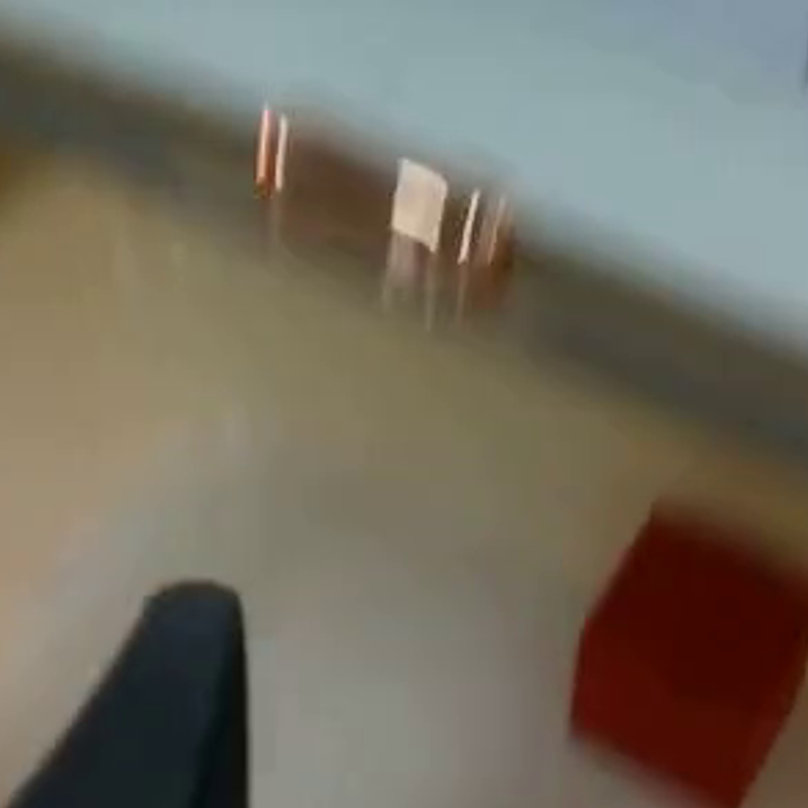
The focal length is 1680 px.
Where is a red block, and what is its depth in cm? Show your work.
Location: (701, 627)
Opposite edges: (639, 761), (751, 546)
Apparent size = √((751 − 639)² + (761 − 546)²) = 242 px
True size ≈ 6.4 cm
Distance from the camera = focal length × true size / apparent size = 1680 × 6.4 / 242 = 44.4 cm
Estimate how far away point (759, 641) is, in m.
0.425
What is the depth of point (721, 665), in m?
0.421
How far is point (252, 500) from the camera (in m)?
0.522
